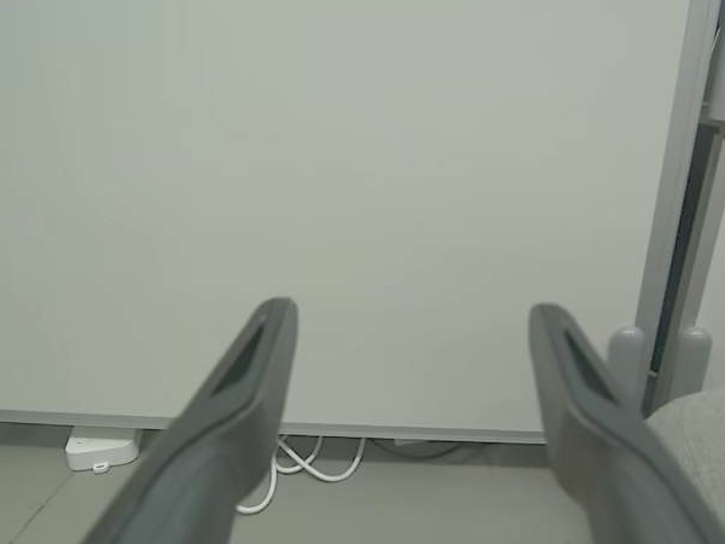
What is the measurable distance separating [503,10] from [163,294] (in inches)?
20.21

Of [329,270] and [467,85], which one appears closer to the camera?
[467,85]

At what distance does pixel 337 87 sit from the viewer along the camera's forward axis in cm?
62.6

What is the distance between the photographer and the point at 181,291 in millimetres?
754

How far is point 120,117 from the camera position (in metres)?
0.675

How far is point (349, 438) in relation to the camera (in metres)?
0.810

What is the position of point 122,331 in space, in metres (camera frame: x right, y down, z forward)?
(-0.309, 0.078, 0.792)

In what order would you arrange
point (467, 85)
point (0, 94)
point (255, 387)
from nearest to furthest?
point (255, 387) < point (467, 85) < point (0, 94)

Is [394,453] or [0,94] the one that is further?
[394,453]

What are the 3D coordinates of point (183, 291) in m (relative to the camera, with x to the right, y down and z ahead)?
(-0.221, 0.025, 0.754)

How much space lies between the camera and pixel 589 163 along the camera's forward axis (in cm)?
61.8

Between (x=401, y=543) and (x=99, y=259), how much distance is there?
509 millimetres

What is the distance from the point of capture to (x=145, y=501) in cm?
7.0

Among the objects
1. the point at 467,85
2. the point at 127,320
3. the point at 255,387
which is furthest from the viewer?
the point at 127,320

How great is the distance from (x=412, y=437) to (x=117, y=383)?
40.7cm

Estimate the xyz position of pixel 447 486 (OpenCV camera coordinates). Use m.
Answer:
(0.116, 0.294, 0.792)

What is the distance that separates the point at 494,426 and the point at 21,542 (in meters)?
0.614

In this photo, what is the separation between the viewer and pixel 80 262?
75.7 cm

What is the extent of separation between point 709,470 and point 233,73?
0.564 metres

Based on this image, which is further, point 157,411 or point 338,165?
point 157,411

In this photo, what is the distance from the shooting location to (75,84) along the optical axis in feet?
2.191

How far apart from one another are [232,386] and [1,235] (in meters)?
0.794

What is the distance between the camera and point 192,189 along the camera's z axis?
697 millimetres
